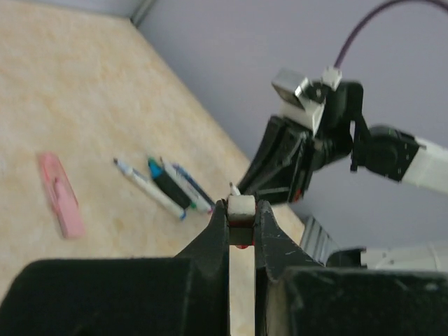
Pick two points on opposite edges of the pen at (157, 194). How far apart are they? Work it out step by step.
Physical size: about 13.9 cm
Edges: (113, 159), (185, 216)
Apparent size = sqrt((185 - 113)^2 + (216 - 159)^2) = 92 px
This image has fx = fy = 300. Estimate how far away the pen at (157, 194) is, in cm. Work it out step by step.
Distance = focal length * physical size / apparent size = 300 * 13.9 / 92 = 45.3 cm
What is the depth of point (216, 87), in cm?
81.9
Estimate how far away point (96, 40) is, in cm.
62.0
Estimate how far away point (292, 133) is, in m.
0.35
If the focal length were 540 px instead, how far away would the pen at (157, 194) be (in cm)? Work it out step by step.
Distance = focal length * physical size / apparent size = 540 * 13.9 / 92 = 81.6 cm
